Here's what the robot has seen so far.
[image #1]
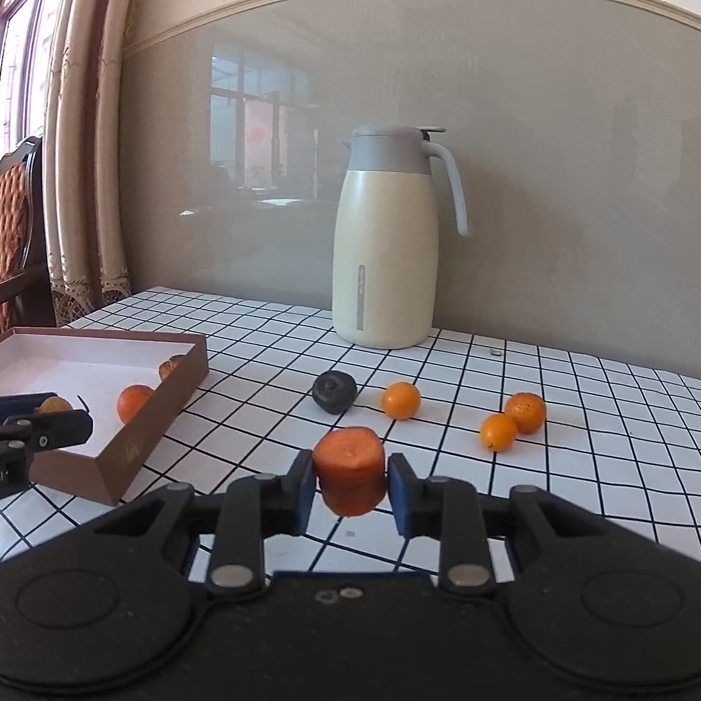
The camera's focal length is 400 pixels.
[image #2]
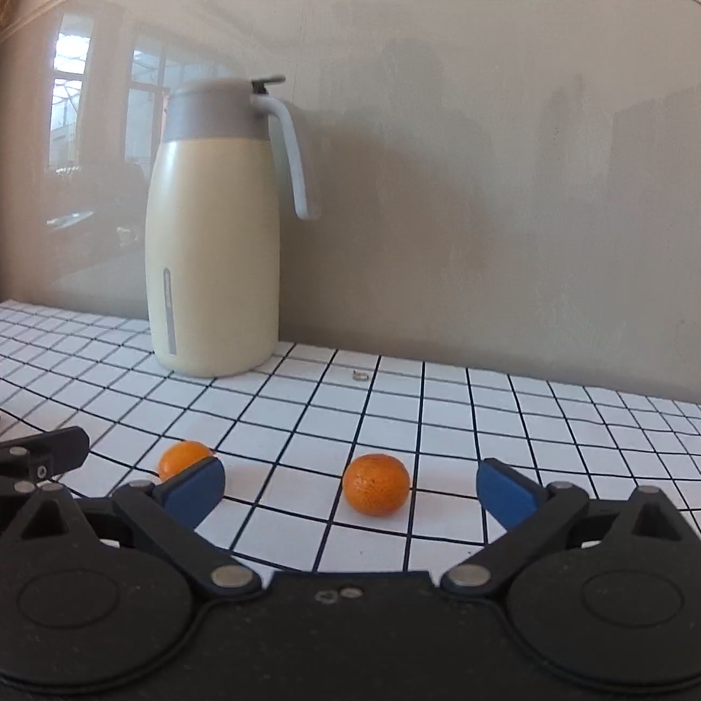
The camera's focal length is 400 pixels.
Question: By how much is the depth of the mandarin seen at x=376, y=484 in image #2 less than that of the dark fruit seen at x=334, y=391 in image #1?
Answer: 0.152 meters

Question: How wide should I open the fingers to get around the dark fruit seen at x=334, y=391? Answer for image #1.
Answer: 0.042 meters

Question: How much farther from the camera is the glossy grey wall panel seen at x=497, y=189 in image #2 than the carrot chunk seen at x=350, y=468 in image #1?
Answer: 0.230 meters

